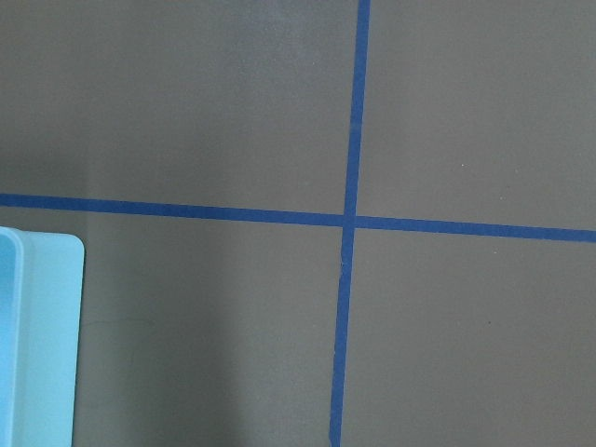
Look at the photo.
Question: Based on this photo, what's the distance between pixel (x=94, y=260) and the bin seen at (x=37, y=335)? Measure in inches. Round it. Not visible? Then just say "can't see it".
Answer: about 4 in

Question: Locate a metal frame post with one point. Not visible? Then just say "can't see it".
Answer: can't see it

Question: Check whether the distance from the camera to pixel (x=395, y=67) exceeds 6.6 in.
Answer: yes

